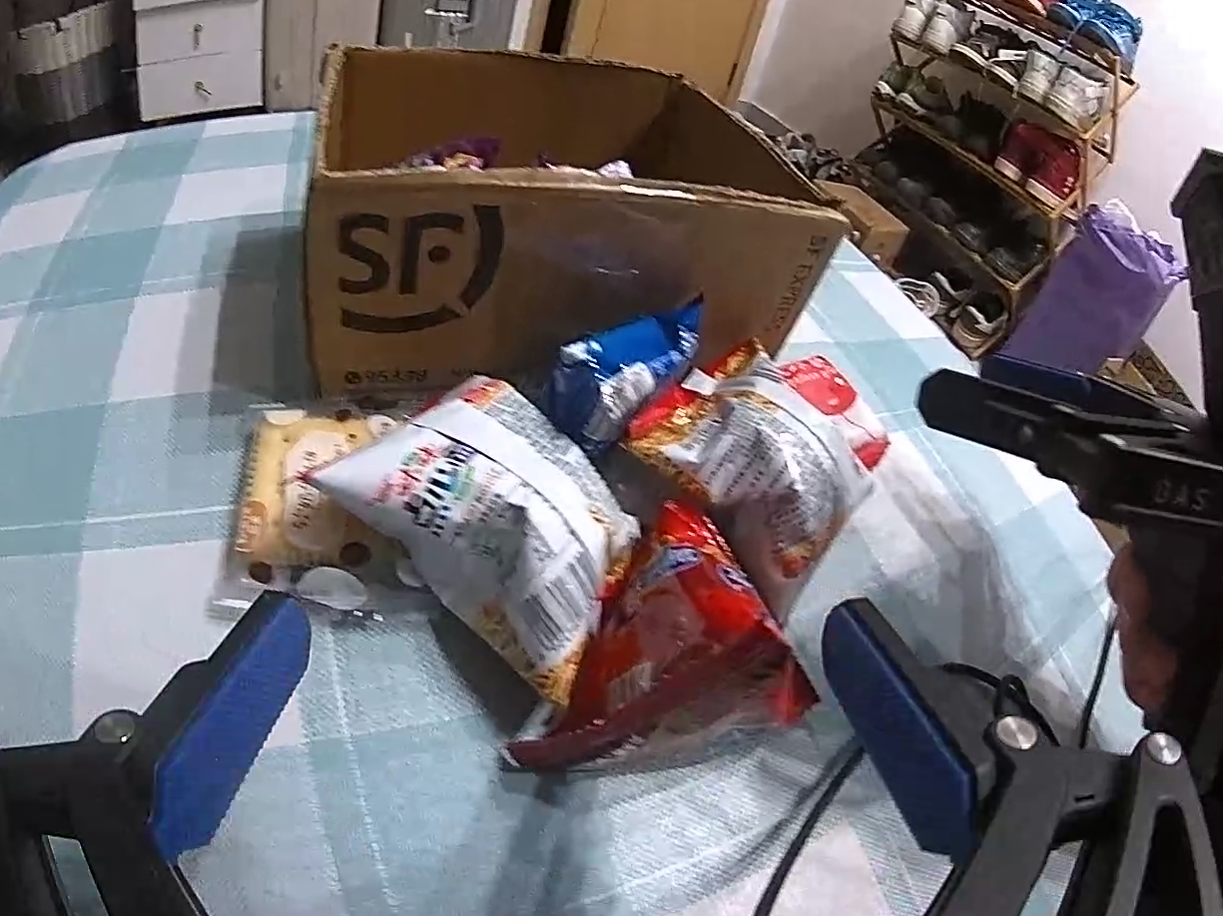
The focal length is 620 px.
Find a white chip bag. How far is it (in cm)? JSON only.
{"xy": [482, 533], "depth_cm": 19.4}
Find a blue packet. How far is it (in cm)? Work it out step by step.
Position in the image: (623, 379)
Endpoints: (596, 332), (658, 395)
Size in pixels = sqrt((658 - 596)^2 + (395 - 332)^2) = 88 px
Physical size ≈ 3.6 cm
Depth = focal length * physical size / size in pixels = 620 * 3.6 / 88 = 25.4 cm
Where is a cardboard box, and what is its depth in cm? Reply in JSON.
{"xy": [542, 273], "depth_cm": 24.8}
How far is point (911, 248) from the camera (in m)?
1.856
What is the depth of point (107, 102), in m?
1.434
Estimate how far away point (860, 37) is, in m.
2.037
